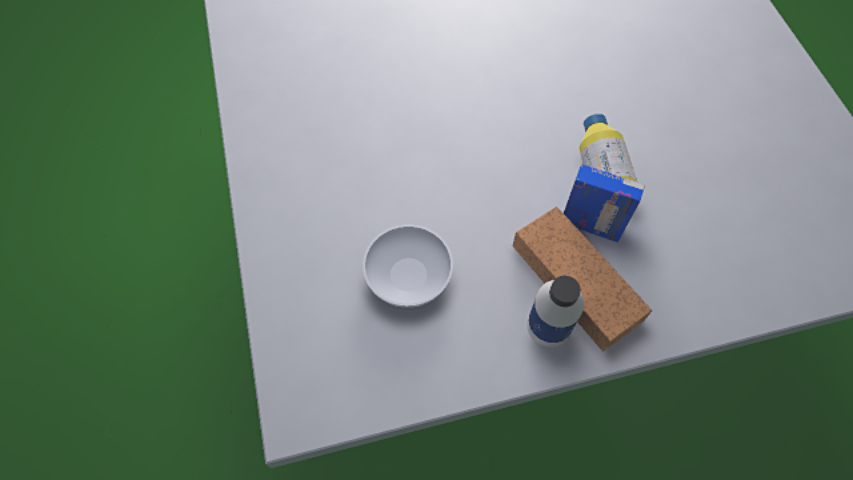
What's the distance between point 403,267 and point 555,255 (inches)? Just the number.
7.2

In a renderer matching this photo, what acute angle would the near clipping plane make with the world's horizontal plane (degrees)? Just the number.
28

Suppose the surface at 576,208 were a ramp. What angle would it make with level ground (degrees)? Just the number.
90

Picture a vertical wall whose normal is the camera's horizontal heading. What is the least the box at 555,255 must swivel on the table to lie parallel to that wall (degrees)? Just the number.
55

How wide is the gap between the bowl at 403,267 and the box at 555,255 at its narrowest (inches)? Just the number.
3.2

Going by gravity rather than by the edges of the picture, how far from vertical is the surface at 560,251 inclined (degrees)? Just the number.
90

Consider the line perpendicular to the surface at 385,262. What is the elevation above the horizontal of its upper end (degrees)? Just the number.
60

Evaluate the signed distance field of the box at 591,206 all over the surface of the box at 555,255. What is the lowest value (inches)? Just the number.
0.3

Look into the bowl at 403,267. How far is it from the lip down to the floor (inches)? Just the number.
1.2

